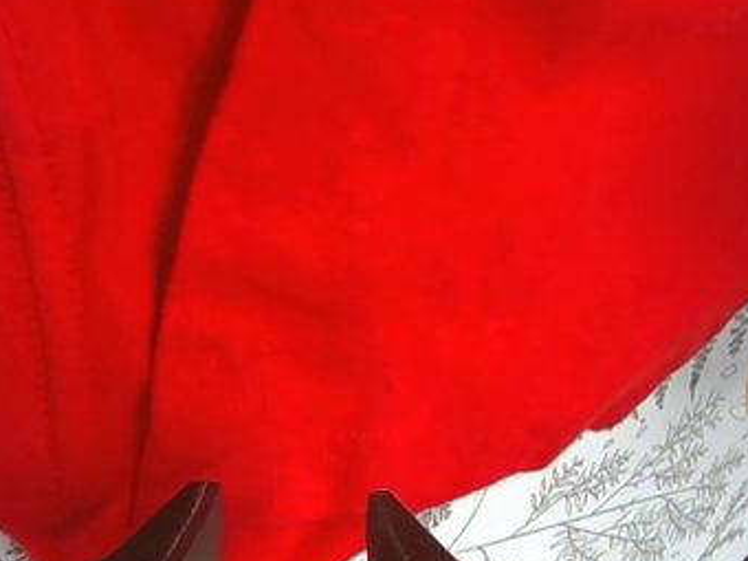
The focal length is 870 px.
* **the red shirt seen at (489,196) left or right of hand:** Right
* **axial distance tip to the red shirt seen at (489,196):** 6.3 centimetres
